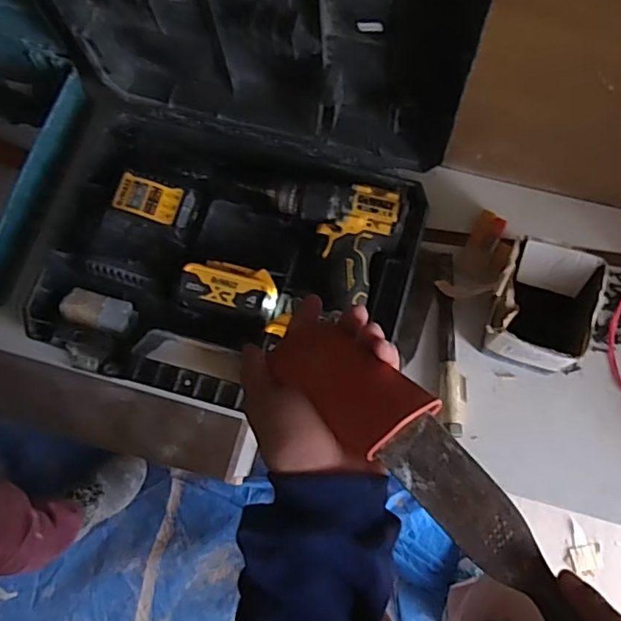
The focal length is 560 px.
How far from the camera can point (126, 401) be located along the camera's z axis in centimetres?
104.7

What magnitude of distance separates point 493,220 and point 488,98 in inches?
6.39

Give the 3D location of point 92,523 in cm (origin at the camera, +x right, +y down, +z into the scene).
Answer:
(-51.7, 51.1, 135.2)

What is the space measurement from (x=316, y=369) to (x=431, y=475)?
0.099 metres

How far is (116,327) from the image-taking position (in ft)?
2.276

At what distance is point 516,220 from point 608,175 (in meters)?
0.128

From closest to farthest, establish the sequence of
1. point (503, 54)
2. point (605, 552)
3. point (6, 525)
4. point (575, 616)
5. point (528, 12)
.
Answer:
point (575, 616) < point (528, 12) < point (503, 54) < point (6, 525) < point (605, 552)

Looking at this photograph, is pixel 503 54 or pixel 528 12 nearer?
pixel 528 12

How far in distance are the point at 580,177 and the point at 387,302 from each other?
325mm

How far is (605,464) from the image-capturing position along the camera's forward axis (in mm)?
659

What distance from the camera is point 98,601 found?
1363 mm

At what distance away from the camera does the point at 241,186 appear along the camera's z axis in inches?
28.44

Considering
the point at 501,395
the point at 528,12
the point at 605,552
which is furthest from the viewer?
the point at 605,552

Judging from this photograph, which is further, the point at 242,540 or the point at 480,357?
the point at 480,357

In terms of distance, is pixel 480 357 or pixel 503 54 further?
pixel 480 357

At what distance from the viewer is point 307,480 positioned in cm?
30.1

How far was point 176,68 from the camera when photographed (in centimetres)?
72.0

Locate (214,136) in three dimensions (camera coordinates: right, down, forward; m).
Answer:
(-0.124, -0.227, 0.753)

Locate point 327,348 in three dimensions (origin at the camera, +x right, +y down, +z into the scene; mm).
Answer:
(12, 26, 366)

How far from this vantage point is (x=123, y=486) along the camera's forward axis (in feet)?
4.564

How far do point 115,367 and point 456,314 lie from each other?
424 mm

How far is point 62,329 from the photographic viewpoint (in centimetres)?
68.9

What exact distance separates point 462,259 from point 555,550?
3.188ft
